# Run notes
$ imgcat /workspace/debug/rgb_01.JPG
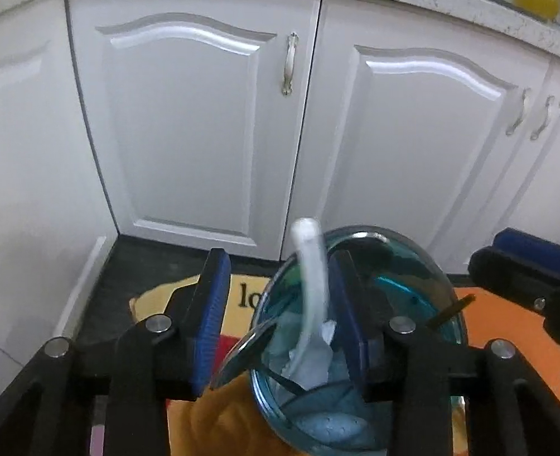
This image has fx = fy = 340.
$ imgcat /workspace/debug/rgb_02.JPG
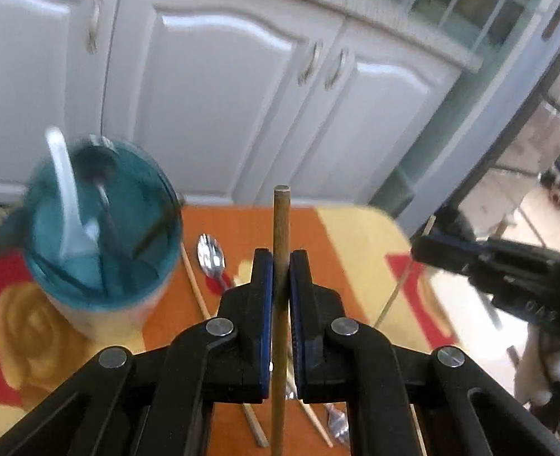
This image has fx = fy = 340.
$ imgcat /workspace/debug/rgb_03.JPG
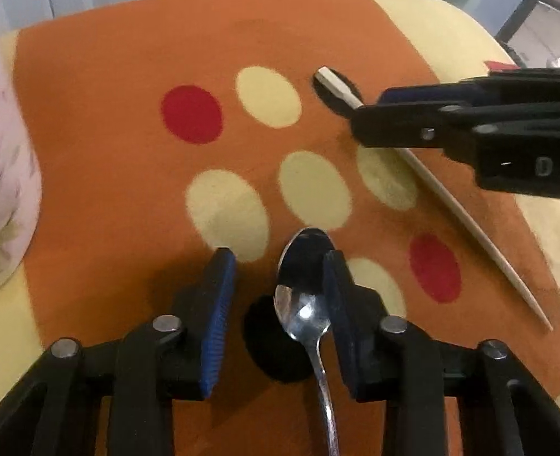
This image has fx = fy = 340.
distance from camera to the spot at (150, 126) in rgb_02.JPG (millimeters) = 691
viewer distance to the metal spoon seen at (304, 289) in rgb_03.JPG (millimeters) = 129
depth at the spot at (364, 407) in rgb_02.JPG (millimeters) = 59
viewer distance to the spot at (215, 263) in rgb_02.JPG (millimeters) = 368
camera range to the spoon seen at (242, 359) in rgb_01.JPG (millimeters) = 150
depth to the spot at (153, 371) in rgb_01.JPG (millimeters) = 68
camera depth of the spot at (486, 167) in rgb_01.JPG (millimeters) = 623
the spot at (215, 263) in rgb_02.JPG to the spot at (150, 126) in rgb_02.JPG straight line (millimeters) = 465
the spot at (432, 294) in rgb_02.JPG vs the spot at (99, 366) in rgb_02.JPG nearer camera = spot at (99, 366) in rgb_02.JPG
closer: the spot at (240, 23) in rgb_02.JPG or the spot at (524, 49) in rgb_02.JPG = spot at (240, 23) in rgb_02.JPG
